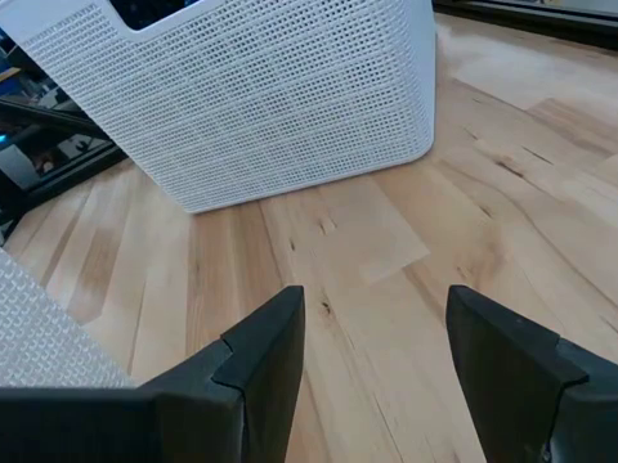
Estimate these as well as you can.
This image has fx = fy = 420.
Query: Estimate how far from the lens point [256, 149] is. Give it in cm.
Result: That's 35.9cm.
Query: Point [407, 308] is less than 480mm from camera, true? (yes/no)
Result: Yes.
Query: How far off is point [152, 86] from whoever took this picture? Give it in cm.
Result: About 33.0cm.
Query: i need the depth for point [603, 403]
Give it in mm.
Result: Depth: 50mm.
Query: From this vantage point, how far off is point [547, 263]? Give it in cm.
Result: I'd estimate 22.0cm.
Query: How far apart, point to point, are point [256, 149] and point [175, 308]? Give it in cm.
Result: 14.7cm
